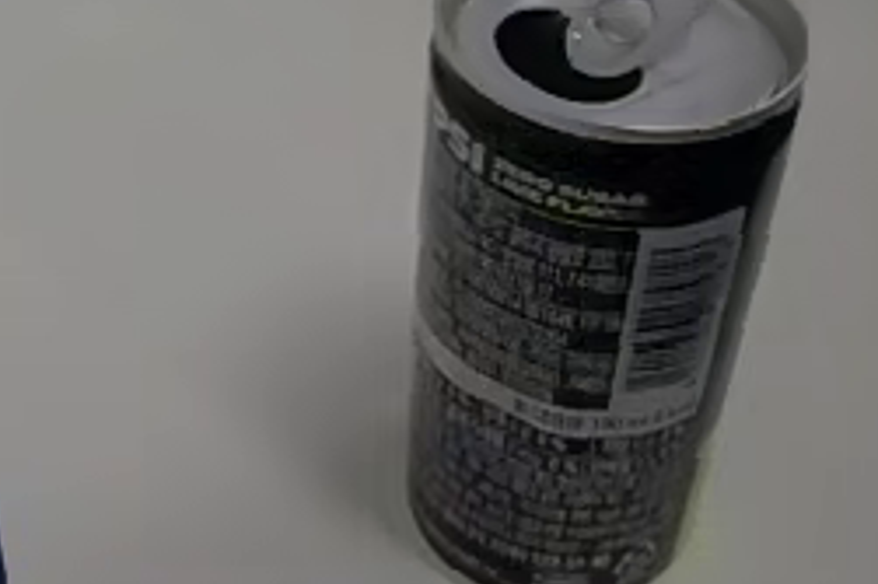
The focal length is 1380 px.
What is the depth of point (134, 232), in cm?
29.7
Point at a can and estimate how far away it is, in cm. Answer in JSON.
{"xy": [596, 264], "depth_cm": 18.3}
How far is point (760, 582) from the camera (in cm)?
23.7
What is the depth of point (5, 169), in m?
0.31
